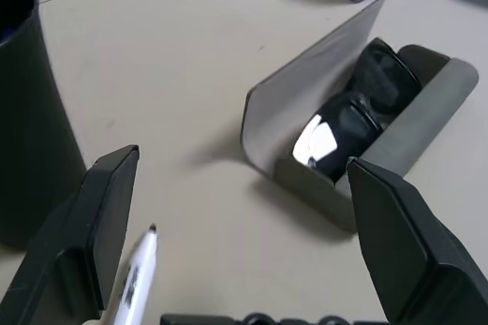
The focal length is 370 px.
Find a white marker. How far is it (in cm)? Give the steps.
Pixel: (125, 305)
Edges: (122, 295), (146, 302)
Size in the image = √((146 − 122)² + (302 − 295)²) = 25 px
Real size ≈ 1.2 cm
Depth = focal length × real size ÷ size in the image = 370 × 1.2 ÷ 25 = 17.8 cm
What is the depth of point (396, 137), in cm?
20.6
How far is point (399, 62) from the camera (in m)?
0.262
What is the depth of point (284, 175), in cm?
21.6
